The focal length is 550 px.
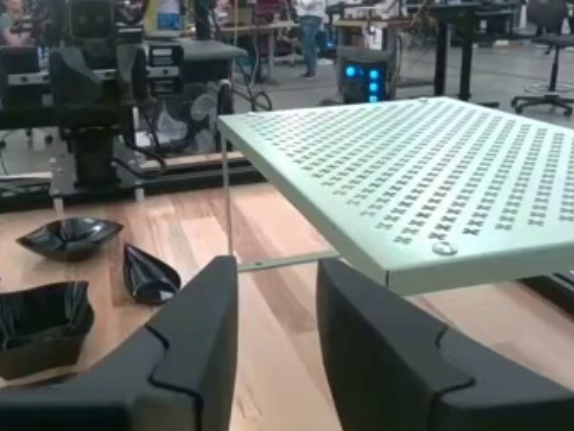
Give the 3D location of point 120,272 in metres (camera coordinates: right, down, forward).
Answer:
(-0.160, 0.055, 0.517)

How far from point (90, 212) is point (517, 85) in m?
4.833

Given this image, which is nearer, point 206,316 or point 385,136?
point 206,316

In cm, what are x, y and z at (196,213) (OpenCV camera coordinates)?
(-11.0, -0.2, 65.5)

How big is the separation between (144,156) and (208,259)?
0.335m

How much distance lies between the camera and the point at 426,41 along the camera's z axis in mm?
4618

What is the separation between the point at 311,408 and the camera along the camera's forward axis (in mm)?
356

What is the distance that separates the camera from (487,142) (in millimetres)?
365

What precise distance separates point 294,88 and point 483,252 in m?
4.130

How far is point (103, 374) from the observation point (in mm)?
61

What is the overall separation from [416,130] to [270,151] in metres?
0.112

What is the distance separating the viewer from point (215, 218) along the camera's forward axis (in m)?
0.639

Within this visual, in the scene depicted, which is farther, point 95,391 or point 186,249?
point 186,249

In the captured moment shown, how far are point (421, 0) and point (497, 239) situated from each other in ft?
13.993

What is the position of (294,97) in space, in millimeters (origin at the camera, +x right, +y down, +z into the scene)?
(46, -876, 4062)

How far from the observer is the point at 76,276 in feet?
1.665

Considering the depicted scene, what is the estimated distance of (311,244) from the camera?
583 millimetres

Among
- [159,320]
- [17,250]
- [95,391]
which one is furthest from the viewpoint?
[17,250]

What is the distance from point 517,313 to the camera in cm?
47.2

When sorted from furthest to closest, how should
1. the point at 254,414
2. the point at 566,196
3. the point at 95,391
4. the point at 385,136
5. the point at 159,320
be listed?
the point at 385,136, the point at 254,414, the point at 566,196, the point at 159,320, the point at 95,391

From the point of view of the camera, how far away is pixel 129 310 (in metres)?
0.457

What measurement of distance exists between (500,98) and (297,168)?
471.4cm

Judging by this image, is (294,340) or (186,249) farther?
(186,249)
